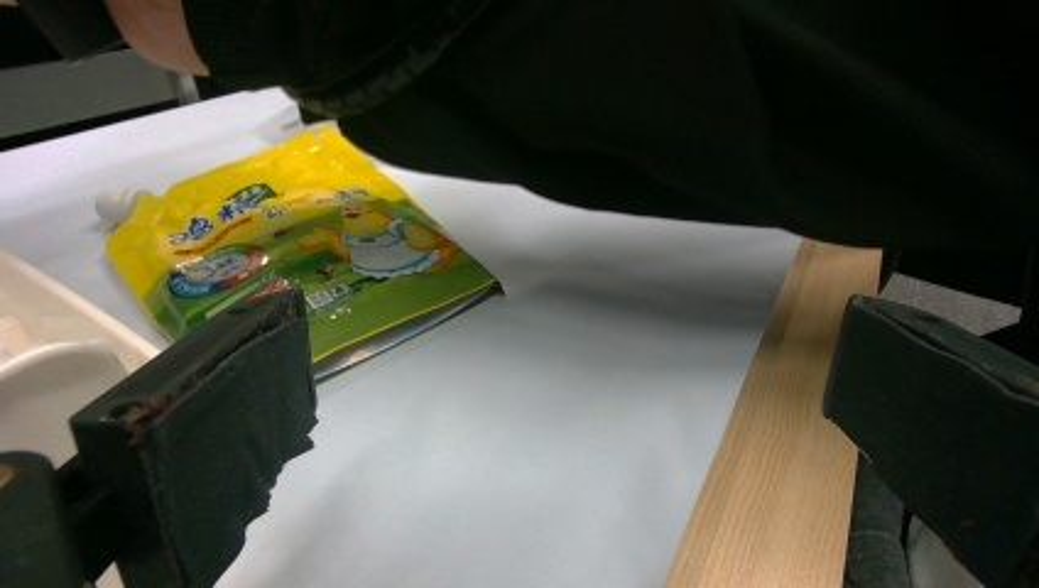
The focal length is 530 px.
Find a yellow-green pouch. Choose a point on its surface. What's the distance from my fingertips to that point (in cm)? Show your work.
Where the fingertips would meet: pixel (565, 329), depth ≈ 11.4 cm
Yellow-green pouch: pixel (295, 251), depth ≈ 25.0 cm
Ahead = object depth − fingertip depth = 25.0 − 11.4 = 13.6 cm
Right of the fingertips ≈ -11.5 cm
Down from the fingertips ≈ -2.8 cm
Total distance = √(ahead² + right² + down²) = √(13.6² + (-11.5)² + (-2.8)²) = 18.0 cm
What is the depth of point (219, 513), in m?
0.066
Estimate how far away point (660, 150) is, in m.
0.172
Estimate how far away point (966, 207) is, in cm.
16.6
